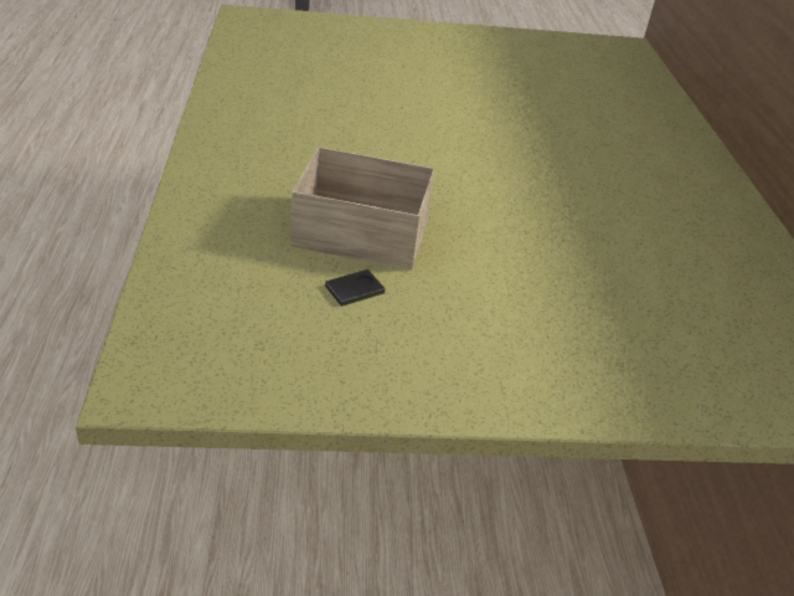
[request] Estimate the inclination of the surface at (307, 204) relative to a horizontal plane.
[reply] 90°
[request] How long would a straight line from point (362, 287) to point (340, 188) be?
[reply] 0.209 metres
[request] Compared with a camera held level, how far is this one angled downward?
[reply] 39°
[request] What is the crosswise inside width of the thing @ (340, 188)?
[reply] 0.123 metres
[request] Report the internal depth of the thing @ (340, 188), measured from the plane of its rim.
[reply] 0.085 metres
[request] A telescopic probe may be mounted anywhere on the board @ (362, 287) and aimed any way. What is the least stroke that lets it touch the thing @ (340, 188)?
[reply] 0.026 metres
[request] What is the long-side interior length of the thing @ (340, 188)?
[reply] 0.164 metres
